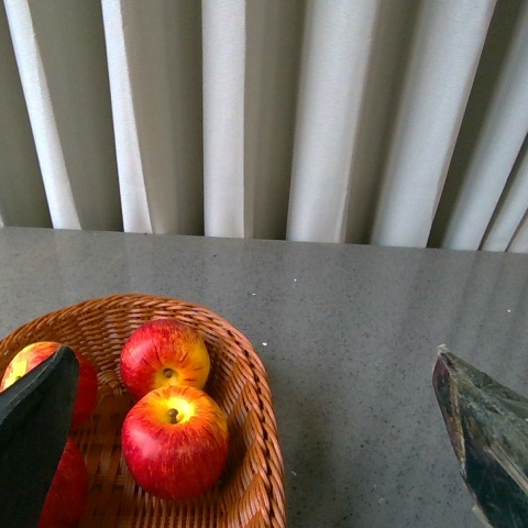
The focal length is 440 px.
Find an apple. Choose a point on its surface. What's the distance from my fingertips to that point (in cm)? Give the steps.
Where the fingertips would meet: at (250, 363), depth ≈ 10.2 cm
Apple: at (174, 429), depth ≈ 27.3 cm
Ahead = object depth − fingertip depth = 27.3 − 10.2 = 17.1 cm
Right of the fingertips ≈ -3.2 cm
Down from the fingertips ≈ 7.8 cm
Straight-line distance = √(ahead² + right² + down²) = √(17.1² + (-3.2)² + 7.8²) = 19.1 cm
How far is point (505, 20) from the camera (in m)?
0.516
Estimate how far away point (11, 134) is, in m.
0.681
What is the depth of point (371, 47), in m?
0.516
